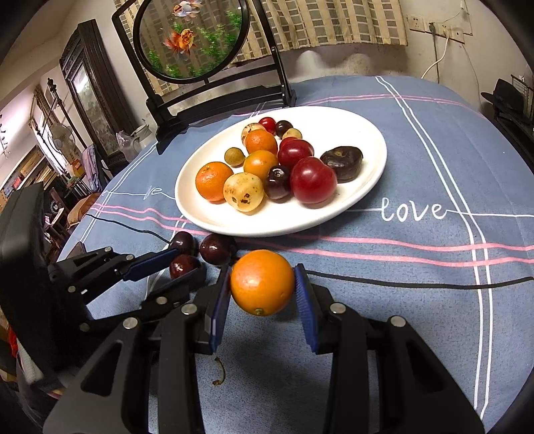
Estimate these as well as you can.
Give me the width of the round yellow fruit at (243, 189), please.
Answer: Approximately 0.038 m
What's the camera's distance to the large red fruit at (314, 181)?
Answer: Approximately 0.164 m
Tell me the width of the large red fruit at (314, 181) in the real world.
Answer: Approximately 0.041 m
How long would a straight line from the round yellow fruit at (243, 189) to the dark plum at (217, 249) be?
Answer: Approximately 0.059 m
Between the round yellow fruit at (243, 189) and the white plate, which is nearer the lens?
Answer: The round yellow fruit
